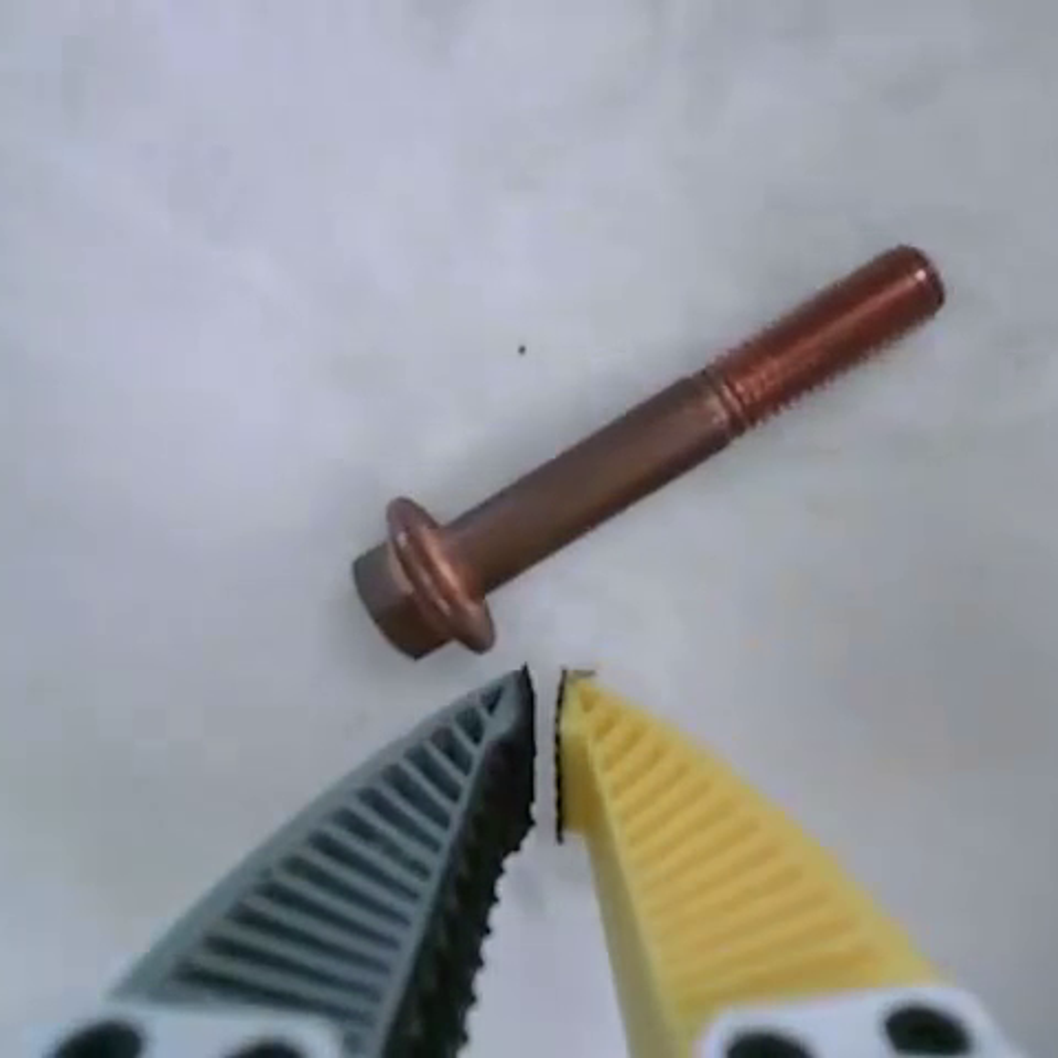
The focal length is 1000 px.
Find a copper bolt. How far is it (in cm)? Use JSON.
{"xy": [635, 450], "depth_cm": 11.6}
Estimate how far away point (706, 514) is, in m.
0.12
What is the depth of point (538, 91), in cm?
10.7
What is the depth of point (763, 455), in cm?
12.1
